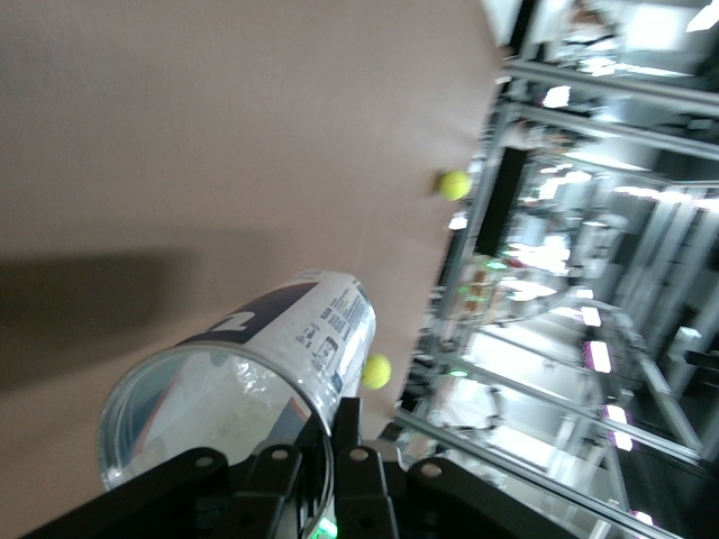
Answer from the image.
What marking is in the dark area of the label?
There is a white number 2 on it.
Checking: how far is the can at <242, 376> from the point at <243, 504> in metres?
0.136
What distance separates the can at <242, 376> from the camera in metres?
0.221
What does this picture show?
It shows a black gripper at a clear, labelled container, with two yellow-green balls on a tan surface and metal framing in the background.
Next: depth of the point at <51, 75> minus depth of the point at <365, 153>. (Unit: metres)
-0.372
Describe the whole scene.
A black gripper is at a clear cylindrical container with a printed label, over a plain tan surface. Two yellow-green balls rest on the surface beyond it. The view is tilted, and the background is a blurry, brightly lit room with metal frames.
